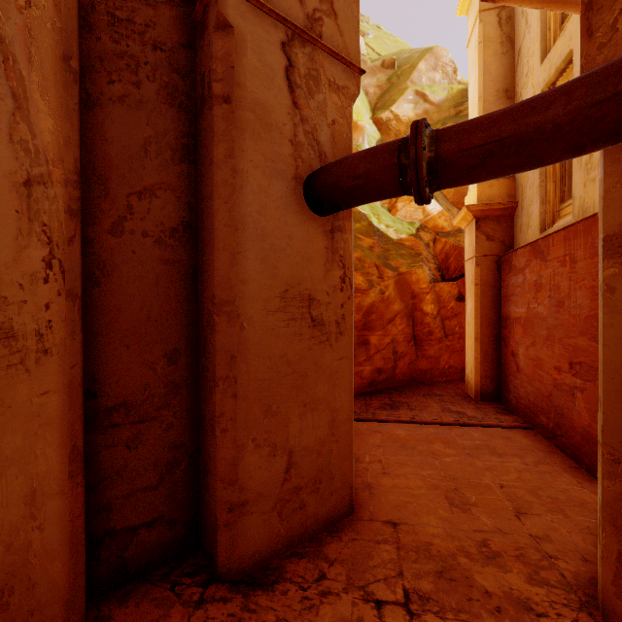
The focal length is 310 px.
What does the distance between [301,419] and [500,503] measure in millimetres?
3109

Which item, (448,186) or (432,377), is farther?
(432,377)

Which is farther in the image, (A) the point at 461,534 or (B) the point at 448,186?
(A) the point at 461,534

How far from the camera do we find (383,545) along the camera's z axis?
3.51 metres

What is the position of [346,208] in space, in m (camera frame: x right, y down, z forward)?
(0.39, -1.12, 3.41)

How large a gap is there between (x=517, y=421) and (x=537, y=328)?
2304 mm

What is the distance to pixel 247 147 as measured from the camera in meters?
3.10

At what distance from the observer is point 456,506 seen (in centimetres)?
418

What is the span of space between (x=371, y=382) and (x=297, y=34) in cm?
869

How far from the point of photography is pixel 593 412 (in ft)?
16.0

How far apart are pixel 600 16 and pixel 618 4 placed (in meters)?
0.15

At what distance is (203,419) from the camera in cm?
335

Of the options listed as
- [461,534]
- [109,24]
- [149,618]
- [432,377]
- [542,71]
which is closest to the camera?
[149,618]

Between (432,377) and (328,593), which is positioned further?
(432,377)

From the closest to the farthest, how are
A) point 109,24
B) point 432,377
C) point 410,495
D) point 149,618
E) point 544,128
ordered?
point 544,128, point 149,618, point 109,24, point 410,495, point 432,377

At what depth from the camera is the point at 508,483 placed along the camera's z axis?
4.73 meters

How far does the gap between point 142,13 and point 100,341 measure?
10.7ft

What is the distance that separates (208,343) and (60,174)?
1.84 metres

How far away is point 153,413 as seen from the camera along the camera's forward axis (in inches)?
125

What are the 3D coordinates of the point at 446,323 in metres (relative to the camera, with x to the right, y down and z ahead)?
(5.01, 0.45, 11.49)

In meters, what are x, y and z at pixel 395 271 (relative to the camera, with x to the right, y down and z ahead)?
(2.85, -1.33, 10.55)

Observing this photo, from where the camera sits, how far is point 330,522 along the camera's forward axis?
381cm

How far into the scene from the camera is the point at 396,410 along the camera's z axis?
809cm
